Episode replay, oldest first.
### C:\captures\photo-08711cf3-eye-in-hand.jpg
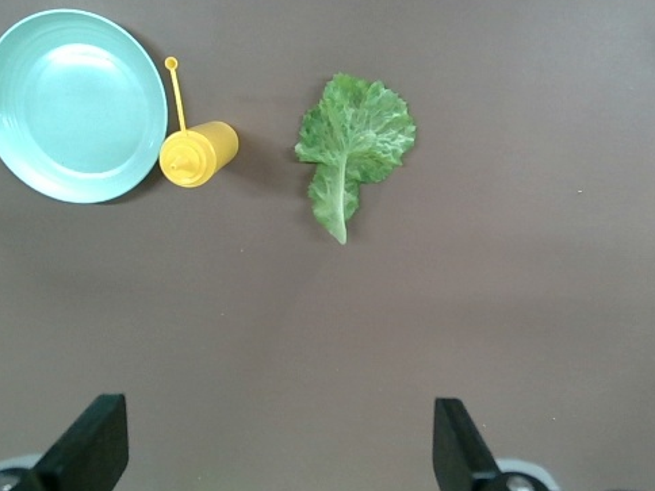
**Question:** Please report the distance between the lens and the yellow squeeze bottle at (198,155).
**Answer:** Its depth is about 420 mm.

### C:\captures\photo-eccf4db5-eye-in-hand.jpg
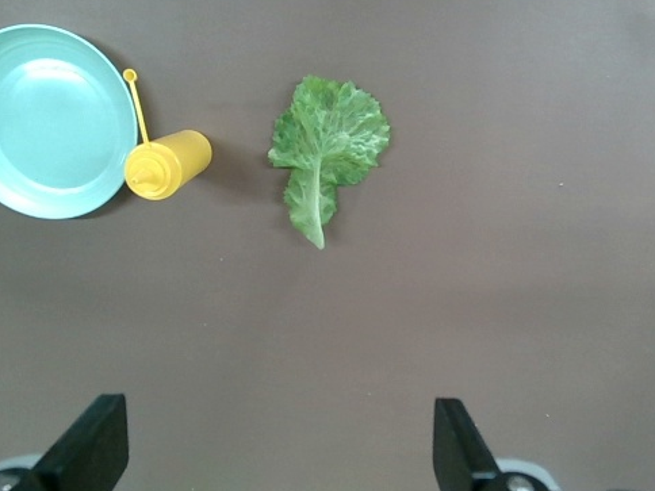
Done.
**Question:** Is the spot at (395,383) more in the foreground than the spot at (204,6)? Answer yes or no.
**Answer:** No.

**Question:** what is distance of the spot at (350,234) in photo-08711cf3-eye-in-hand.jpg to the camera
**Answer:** Close to 592 mm.

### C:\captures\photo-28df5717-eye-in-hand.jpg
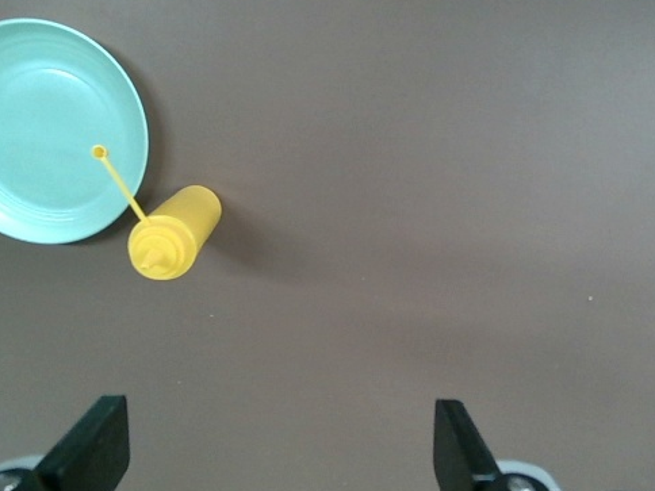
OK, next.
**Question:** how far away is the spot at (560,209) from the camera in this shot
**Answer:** It's about 505 mm away.

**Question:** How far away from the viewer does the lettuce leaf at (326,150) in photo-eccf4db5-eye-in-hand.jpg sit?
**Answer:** It's about 535 mm away.

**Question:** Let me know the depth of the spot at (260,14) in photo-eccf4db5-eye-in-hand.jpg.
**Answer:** It's about 517 mm away.

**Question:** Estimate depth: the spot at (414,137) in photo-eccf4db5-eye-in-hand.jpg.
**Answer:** 550 mm or so.

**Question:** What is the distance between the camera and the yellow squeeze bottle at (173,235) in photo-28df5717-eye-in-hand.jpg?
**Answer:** Somewhere near 357 mm.

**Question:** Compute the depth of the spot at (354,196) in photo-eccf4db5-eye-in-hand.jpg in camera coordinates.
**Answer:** It's 570 mm away.

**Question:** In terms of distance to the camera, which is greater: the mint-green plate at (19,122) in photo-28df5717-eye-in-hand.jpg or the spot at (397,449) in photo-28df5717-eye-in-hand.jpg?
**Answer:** The spot at (397,449) in photo-28df5717-eye-in-hand.jpg is farther.

